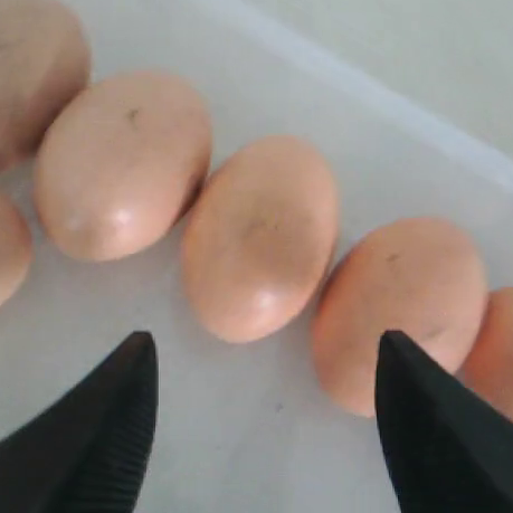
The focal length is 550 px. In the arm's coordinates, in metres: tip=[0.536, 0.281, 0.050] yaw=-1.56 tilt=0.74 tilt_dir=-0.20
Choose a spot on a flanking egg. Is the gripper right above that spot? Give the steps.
Flanking egg: pixel (121, 162)
Where the gripper would land: (237, 387)
Offset right in the picture ≈ -0.037 m
Offset up in the picture ≈ 0.050 m
Picture right, in the arm's axes = (cos(yaw), sin(yaw)) = (cos(-1.56), sin(-1.56)) = (0.011, -1.000)
Picture up, in the arm's axes = (-sin(yaw), cos(yaw)) = (1.000, 0.011)
Move = offset right * picture right + offset up * picture up = -0.037 * (0.011, -1.000) + 0.050 * (1.000, 0.011) = (0.050, 0.038) m
Target = tip + move = (0.536, 0.281) + (0.050, 0.038) = (0.586, 0.319) m
Length of the move = sqrt(0.050^2 + 0.038^2) = 0.063 m
Lined up (within 0.02 m)? 0.063 >= 0.02, so no
